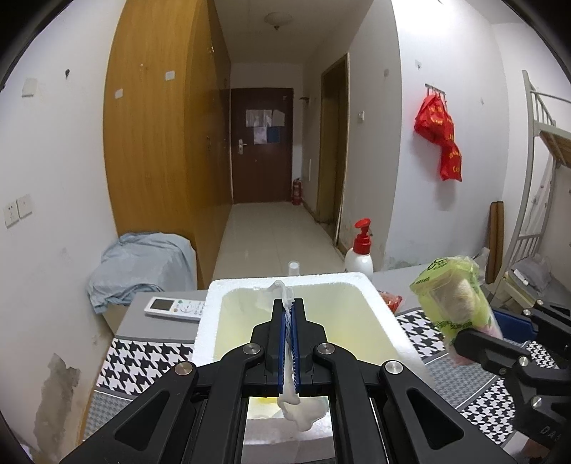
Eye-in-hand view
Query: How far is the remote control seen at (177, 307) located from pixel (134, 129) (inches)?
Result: About 46.3 inches.
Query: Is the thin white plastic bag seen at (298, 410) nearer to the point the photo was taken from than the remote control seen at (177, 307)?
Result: Yes
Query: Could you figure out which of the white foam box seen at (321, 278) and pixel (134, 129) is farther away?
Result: The farther one is pixel (134, 129).
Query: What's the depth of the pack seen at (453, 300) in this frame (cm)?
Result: It's 8.9 centimeters away.
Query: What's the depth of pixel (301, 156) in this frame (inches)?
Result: It's 138.9 inches away.
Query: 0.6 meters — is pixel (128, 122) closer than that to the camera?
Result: No
